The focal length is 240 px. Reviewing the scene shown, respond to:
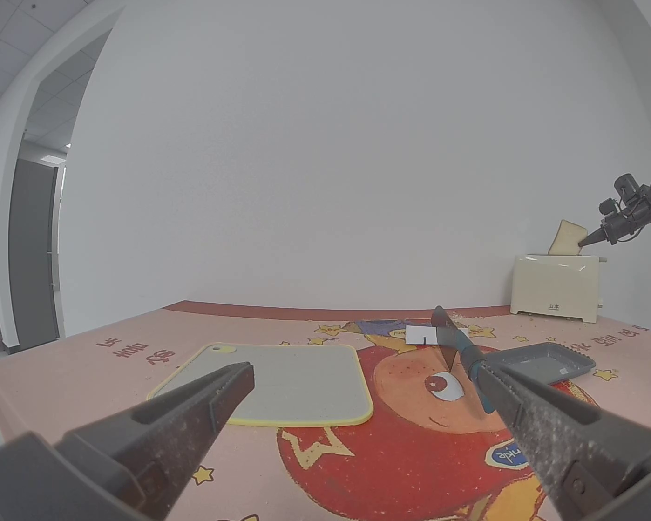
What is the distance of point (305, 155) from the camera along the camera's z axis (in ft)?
2.102

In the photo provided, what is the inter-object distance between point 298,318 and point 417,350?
0.302m

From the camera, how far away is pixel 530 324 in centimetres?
42.0

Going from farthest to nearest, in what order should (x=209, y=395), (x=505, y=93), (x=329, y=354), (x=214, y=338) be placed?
(x=505, y=93) > (x=214, y=338) > (x=329, y=354) > (x=209, y=395)

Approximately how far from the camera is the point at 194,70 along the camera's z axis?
639 mm

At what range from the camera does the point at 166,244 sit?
71.1cm

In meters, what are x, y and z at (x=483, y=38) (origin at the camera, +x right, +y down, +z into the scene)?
(0.502, -0.742, 0.504)

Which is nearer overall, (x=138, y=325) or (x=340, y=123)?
(x=138, y=325)

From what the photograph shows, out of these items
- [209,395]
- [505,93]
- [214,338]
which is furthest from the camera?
[505,93]

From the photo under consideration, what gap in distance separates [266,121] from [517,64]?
0.855 m

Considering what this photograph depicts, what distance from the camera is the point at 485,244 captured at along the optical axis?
0.597m

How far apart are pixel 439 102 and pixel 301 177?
1.508 feet

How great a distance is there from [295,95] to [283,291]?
0.567 meters

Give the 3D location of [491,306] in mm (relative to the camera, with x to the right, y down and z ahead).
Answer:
(479, 140, 603)

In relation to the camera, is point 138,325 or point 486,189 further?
point 486,189

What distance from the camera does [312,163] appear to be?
0.641 meters

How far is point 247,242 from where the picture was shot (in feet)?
2.234

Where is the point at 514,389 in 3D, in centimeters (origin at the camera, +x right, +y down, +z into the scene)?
(6.5, 4.7, 6.4)

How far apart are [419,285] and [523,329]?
288mm

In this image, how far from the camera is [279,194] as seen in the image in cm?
66.1

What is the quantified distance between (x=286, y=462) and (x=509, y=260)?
28.71 inches

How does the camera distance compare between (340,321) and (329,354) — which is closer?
(329,354)

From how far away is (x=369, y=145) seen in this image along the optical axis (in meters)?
0.617
